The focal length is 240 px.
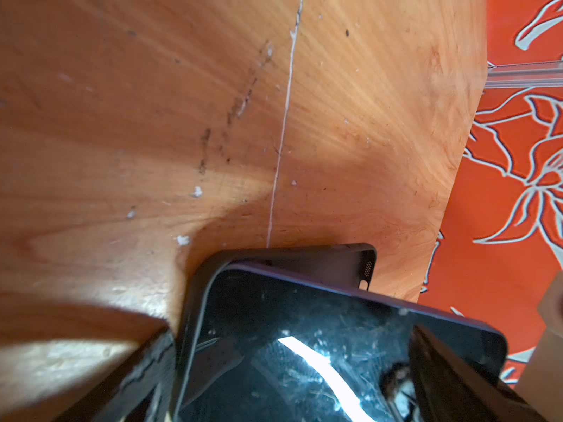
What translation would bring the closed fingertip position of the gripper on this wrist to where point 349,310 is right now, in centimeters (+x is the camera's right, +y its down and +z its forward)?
(2.7, -0.8, 0.7)

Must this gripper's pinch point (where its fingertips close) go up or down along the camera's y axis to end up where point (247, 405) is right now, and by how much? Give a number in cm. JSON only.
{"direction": "down", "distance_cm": 3.0}

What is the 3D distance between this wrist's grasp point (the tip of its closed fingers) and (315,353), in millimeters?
18

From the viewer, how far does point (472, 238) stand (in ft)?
1.82

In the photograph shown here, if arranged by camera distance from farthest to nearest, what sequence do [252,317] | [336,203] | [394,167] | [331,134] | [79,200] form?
[394,167]
[336,203]
[331,134]
[252,317]
[79,200]

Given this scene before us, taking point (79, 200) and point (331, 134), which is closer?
point (79, 200)

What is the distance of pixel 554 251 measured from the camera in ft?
1.53

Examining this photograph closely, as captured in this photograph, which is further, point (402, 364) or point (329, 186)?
point (329, 186)

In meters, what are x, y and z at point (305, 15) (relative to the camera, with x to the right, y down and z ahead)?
(0.011, -0.083, 0.104)

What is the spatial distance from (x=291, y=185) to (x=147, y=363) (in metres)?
0.09

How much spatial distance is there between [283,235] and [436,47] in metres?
0.25

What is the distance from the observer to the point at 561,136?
1.515ft

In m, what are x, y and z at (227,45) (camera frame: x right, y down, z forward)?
(-0.019, -0.055, 0.084)

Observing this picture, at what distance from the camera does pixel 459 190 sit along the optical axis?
22.64 inches

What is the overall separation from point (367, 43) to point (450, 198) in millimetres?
585

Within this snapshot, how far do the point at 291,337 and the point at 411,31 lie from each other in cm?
22.4

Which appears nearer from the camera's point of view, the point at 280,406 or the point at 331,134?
the point at 280,406

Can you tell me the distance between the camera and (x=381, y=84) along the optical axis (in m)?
0.17

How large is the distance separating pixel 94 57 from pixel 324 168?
0.374ft

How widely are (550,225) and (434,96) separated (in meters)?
0.46

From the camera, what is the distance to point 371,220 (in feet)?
0.73

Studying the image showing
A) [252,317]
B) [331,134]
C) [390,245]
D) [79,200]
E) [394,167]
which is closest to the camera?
[79,200]

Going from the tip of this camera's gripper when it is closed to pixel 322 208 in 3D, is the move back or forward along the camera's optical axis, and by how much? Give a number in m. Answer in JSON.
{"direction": "forward", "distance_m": 0.061}

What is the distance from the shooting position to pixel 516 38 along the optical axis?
418 millimetres

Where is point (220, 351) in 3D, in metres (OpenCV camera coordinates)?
(-0.024, 0.053, 0.099)

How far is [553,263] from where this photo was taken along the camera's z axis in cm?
46.6

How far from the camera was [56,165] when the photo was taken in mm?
62
